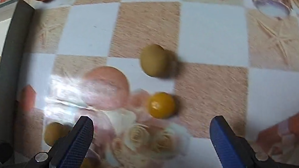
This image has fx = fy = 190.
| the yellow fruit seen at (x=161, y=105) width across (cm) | 2.2 |
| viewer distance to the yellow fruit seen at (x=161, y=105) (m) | 0.142 |
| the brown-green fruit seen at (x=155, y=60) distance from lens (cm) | 14.5 |
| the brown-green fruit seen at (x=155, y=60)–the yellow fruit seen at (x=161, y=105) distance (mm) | 36 |
